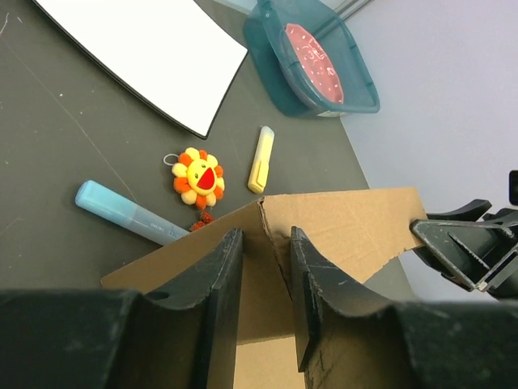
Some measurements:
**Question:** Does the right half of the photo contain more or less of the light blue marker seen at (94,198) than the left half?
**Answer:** less

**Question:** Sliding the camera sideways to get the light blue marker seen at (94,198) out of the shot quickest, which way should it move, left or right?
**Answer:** right

